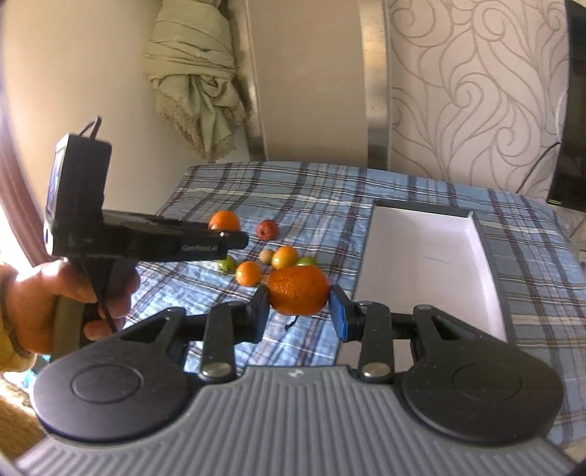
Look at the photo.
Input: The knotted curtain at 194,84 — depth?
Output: 576 mm.
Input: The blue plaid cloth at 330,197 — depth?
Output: 527 mm.
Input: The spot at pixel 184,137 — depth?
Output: 654 mm.
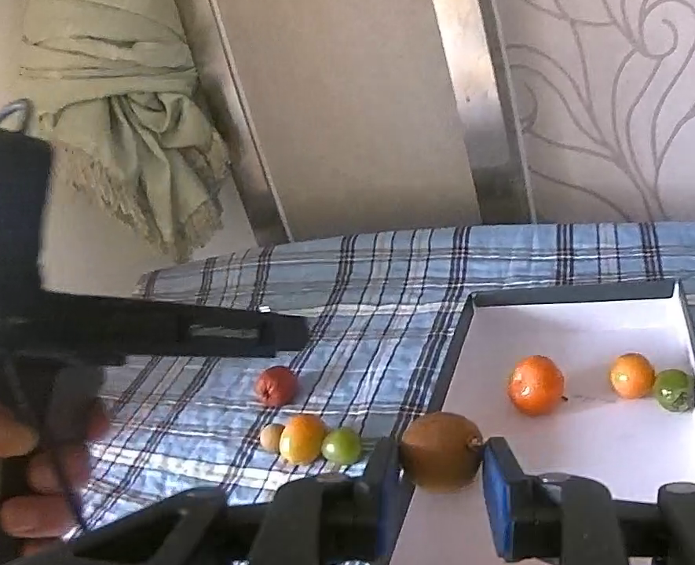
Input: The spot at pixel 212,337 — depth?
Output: 223 mm.
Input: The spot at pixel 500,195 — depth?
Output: 673 mm.
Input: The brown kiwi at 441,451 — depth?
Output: 128 mm.
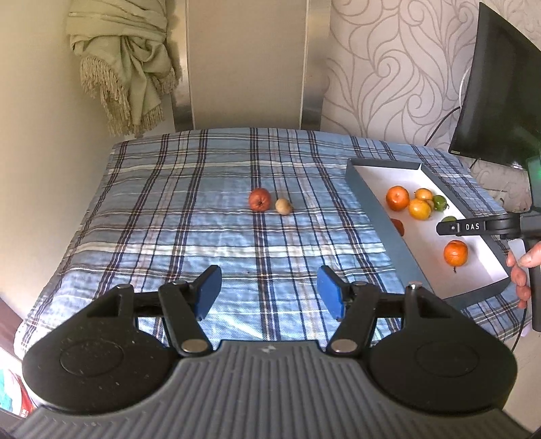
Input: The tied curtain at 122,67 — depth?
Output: 373 mm.
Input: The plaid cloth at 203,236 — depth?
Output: 326 mm.
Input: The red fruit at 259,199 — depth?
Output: 356 mm.
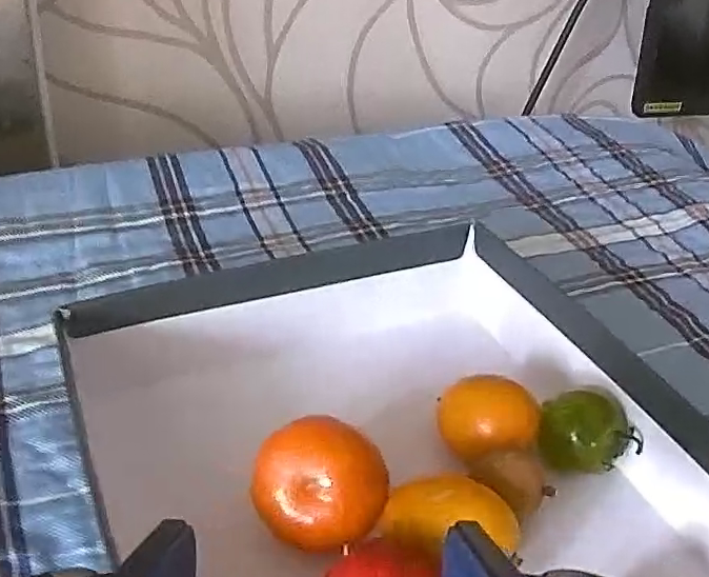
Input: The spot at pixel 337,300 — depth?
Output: 307 mm.
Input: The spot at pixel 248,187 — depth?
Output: 413 mm.
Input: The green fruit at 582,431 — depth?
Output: 246 mm.
